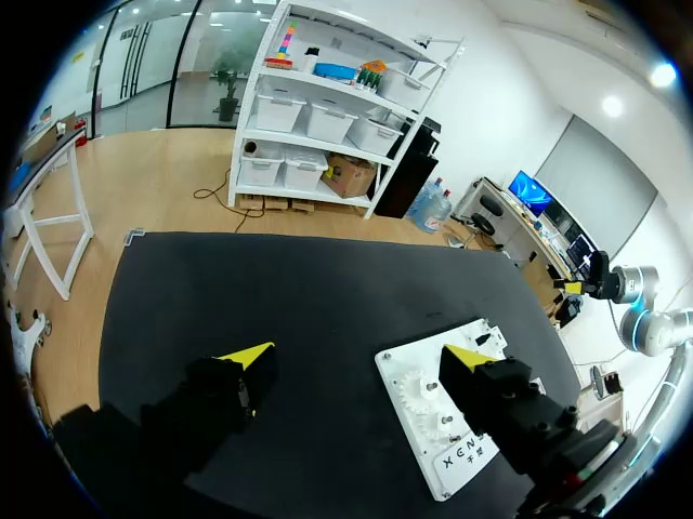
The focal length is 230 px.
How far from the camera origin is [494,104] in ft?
5.413

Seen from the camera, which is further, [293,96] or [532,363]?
[293,96]

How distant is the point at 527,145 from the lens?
2.085 metres

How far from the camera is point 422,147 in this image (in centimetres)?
161.5

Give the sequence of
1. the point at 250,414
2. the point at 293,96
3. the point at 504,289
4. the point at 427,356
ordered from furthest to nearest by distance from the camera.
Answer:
1. the point at 293,96
2. the point at 504,289
3. the point at 427,356
4. the point at 250,414

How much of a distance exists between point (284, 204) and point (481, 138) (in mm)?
2180

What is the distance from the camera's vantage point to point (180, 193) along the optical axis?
46.24 inches

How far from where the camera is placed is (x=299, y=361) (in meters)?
0.241

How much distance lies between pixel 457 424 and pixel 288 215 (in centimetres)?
150.5

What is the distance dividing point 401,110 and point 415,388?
1.521 meters

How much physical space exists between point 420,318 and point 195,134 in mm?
2807

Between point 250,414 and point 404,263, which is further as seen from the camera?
point 404,263

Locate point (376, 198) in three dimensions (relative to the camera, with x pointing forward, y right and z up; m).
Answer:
(1.753, 0.152, 0.523)

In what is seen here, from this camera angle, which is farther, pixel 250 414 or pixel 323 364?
pixel 323 364

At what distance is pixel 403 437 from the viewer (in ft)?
0.723

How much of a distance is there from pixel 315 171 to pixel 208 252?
133.4 centimetres

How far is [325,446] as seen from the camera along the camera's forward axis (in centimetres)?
18.4

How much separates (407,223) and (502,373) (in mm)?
2133

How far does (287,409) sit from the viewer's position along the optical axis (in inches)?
7.77

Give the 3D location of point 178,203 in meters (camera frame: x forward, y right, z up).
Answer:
(1.113, -1.168, 0.396)

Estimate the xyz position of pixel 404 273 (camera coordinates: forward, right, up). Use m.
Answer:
(0.439, 0.092, -0.017)

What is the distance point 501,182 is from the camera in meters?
2.527

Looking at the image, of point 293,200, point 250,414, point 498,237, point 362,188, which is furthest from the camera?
point 498,237
